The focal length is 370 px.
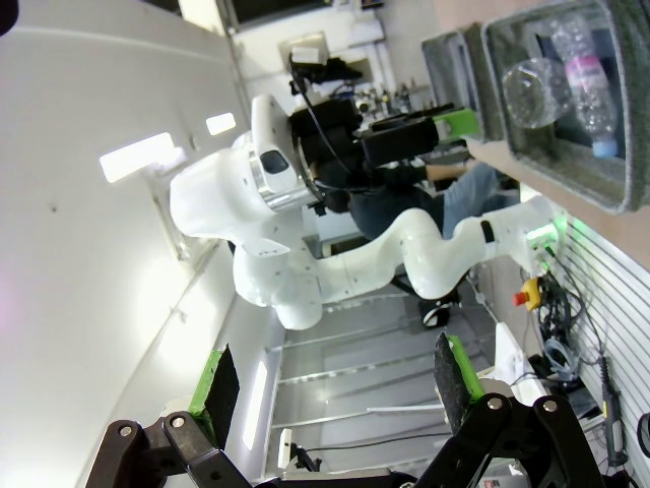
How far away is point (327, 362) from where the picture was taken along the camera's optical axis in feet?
13.312

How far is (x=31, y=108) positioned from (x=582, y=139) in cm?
230.0

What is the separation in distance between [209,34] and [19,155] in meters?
4.186

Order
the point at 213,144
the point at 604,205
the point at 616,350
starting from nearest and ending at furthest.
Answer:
the point at 604,205 → the point at 616,350 → the point at 213,144

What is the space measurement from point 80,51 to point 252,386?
10.443ft

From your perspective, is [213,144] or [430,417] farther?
[213,144]

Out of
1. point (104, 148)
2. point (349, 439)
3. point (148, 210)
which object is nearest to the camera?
point (104, 148)

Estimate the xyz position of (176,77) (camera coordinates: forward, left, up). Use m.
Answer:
(3.346, 1.507, 1.808)

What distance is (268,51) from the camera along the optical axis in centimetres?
527.9

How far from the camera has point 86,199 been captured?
6.108 ft

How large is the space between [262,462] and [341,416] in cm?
92.5

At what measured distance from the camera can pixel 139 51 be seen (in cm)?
267.3

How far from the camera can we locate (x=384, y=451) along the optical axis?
3.058m

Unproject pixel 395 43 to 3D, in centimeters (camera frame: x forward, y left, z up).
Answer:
(437.6, -99.3, 281.2)

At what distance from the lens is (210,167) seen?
37.1 centimetres

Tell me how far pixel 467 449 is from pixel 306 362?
4216 millimetres

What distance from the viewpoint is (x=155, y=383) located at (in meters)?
2.034

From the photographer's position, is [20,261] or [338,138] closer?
[338,138]

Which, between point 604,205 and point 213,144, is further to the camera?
point 213,144

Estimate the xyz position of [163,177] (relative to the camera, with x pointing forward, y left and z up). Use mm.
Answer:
(2776, 1284, 607)

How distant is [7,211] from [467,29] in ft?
6.157

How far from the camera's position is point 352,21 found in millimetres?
4969

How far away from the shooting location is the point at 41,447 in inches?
43.65
